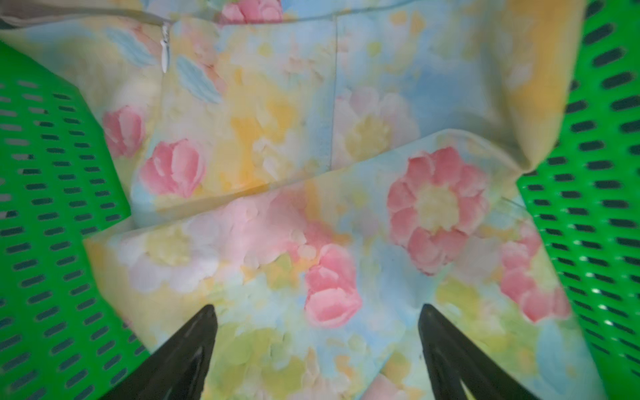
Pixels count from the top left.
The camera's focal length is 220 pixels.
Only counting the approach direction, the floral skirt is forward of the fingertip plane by 3 in.
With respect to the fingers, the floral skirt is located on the left.
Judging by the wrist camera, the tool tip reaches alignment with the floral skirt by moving up.
